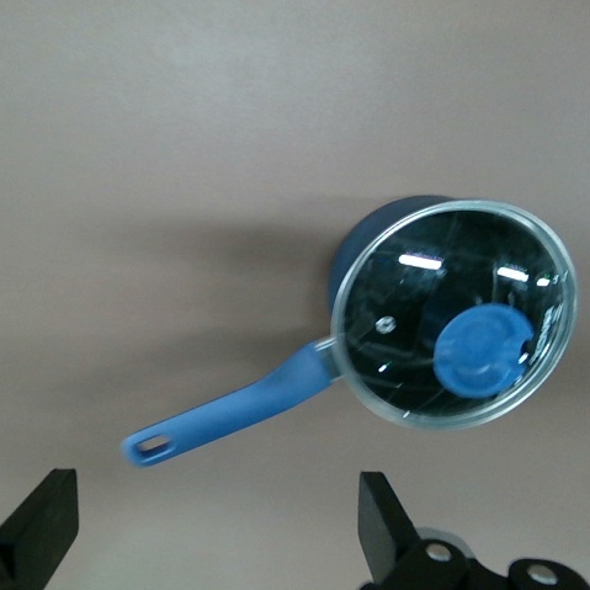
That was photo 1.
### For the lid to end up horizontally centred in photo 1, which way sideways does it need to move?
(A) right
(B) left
(B)

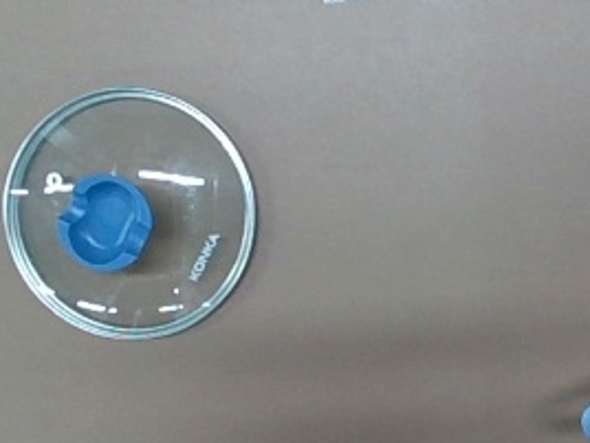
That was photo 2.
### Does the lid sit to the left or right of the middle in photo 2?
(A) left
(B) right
(A)

